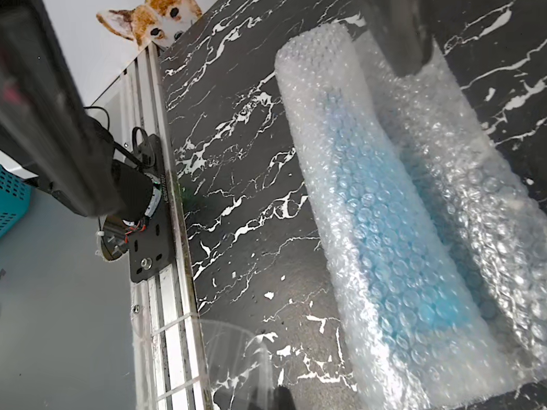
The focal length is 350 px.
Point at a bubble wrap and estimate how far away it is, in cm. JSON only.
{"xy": [430, 360], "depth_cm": 19.3}
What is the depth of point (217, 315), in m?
0.36
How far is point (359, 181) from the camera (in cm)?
25.3
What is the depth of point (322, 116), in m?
0.29
